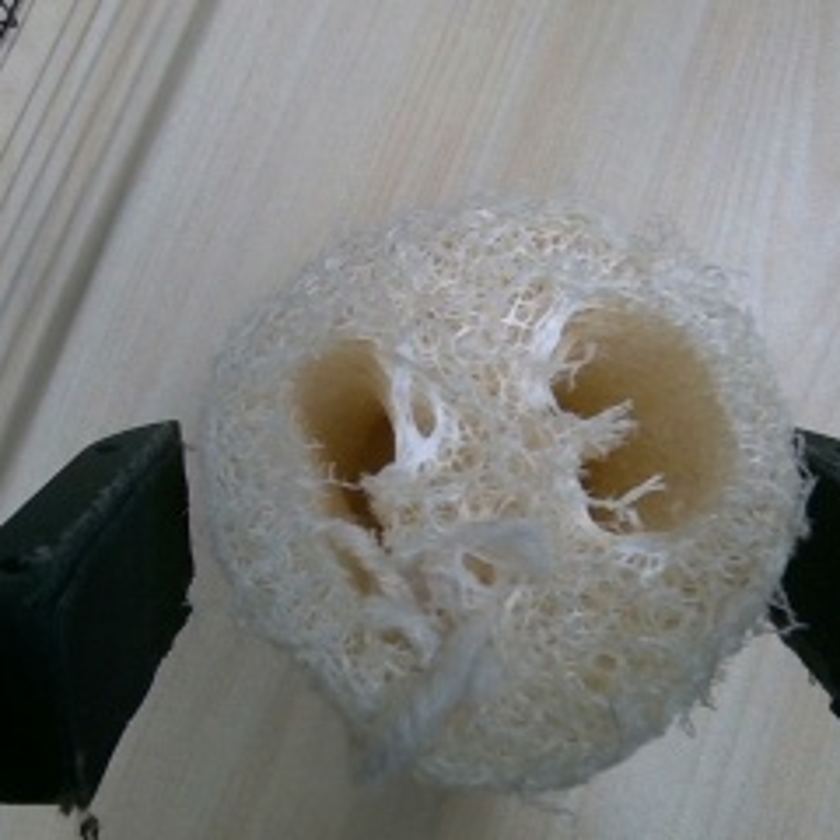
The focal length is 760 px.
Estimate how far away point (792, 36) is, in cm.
16.8
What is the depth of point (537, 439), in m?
0.078
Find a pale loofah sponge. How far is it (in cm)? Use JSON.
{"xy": [509, 484], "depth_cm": 7.5}
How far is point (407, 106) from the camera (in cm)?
16.4
